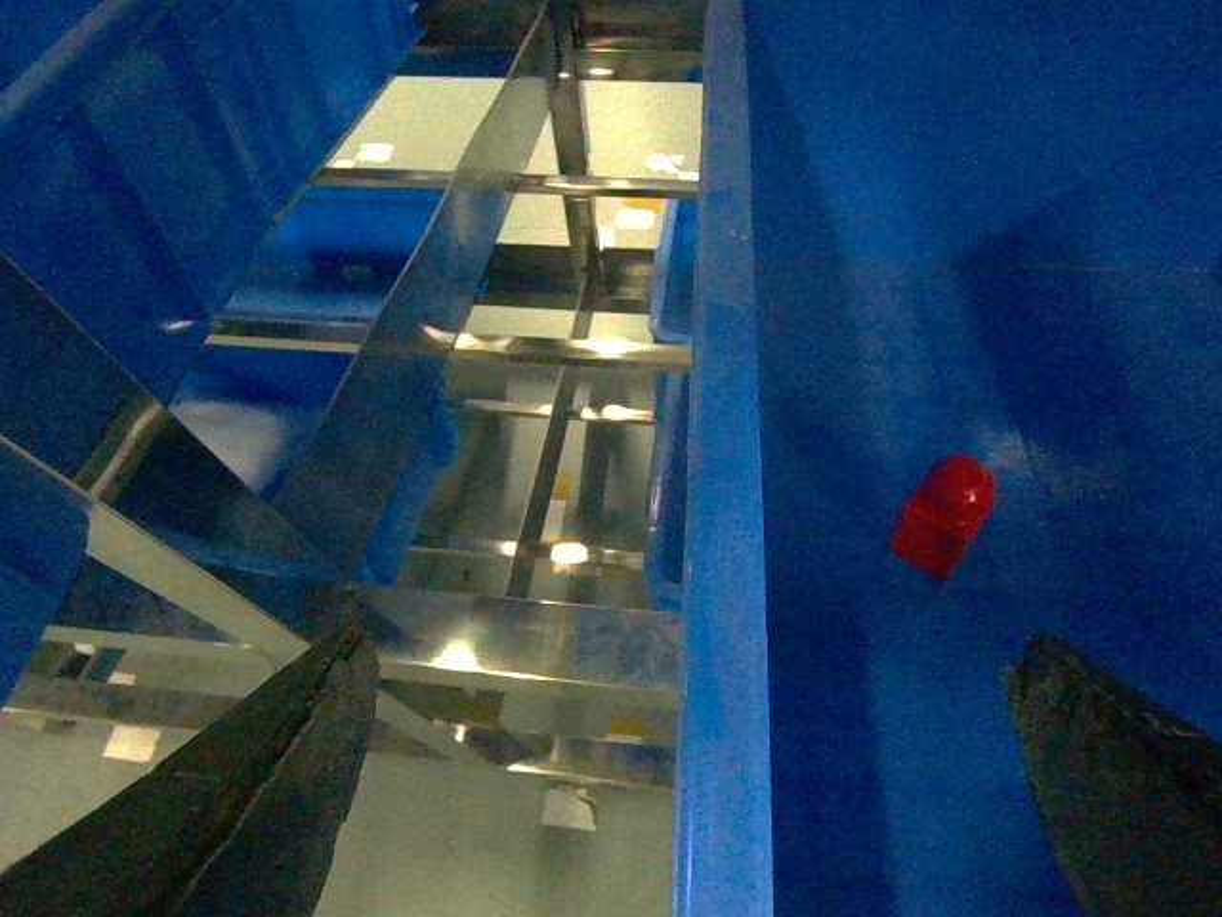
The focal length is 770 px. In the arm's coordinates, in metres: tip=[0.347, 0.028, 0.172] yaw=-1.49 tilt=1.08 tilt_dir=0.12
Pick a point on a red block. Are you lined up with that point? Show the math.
Red block: pixel (944, 514)
Going straight down, the gripper lands at: (690, 751)
Error right in the picture ≈ 0.114 m
Error up in the picture ≈ 0.129 m
Picture right, in the arm's axes = (cos(yaw), sin(yaw)) = (cos(-1.49), sin(-1.49)) = (0.081, -0.997)
Picture up, in the arm's axes = (-sin(yaw), cos(yaw)) = (0.997, 0.081)
Move = error right × picture right + error up × picture up = 0.114 × (0.081, -0.997) + 0.129 × (0.997, 0.081) = (0.138, -0.103) m
New position = tip + move = (0.347, 0.028) + (0.138, -0.103) = (0.485, -0.075) m
Distance to move = √(0.138² + (-0.103)²) = 0.172 m
Lined up (within 0.02 m)? 0.172 ≥ 0.02, so no
